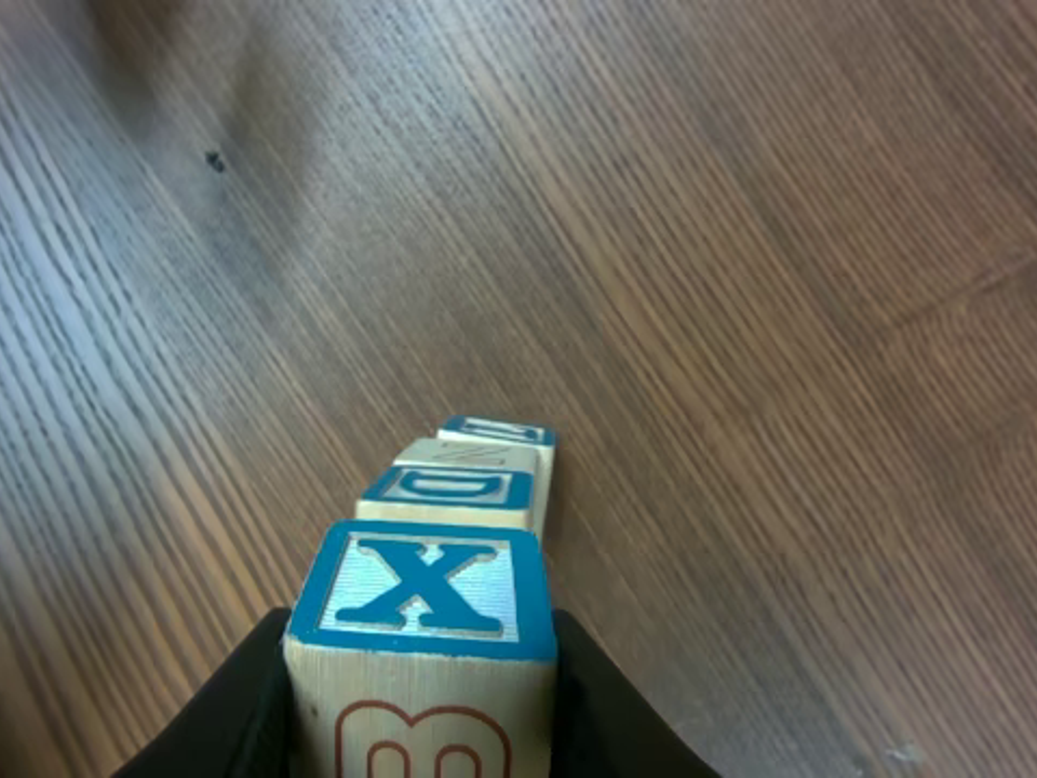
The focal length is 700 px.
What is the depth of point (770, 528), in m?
0.193
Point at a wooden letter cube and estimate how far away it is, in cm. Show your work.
Location: (418, 647)
Endpoints: (284, 649), (556, 649)
Span in pixels = 556 - 284 = 272 px
Physical span: about 3.0 cm
Distance = focal length * physical span / span in pixels = 700 * 3.0 / 272 = 7.7 cm
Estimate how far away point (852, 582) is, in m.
0.190
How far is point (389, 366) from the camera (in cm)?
21.0
